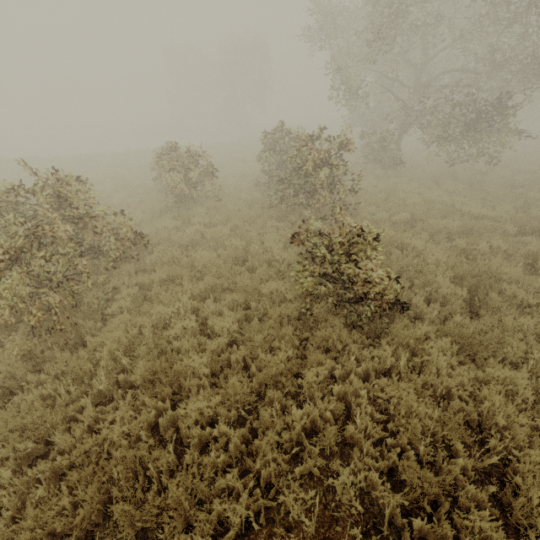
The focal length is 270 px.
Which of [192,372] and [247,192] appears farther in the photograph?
[247,192]

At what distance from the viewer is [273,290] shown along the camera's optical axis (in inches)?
229

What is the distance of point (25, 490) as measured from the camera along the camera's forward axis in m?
3.07

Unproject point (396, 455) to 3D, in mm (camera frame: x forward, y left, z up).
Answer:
(3500, -1646, -2401)

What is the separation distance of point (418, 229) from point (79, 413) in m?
9.26

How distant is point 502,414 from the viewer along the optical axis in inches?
131

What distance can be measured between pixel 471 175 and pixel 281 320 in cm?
1464

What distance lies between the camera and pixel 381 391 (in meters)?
4.21

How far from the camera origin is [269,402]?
4070 mm

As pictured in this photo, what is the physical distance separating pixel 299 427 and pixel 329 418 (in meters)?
0.46

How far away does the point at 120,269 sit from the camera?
22.8 ft

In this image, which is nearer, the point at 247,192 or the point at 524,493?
the point at 524,493

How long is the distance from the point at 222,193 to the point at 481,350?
11.6 m

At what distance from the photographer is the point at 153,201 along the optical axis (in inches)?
453

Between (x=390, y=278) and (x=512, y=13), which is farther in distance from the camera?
(x=512, y=13)

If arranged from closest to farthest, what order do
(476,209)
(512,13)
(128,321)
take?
(128,321) → (476,209) → (512,13)

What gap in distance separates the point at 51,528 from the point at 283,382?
114 inches

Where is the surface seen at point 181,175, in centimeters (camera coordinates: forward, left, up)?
(1055, 345, 368)

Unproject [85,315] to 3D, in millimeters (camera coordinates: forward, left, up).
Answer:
(5477, 3739, -933)

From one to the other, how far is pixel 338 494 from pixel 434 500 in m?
1.10

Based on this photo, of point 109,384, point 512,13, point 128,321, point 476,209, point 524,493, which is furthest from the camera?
point 512,13
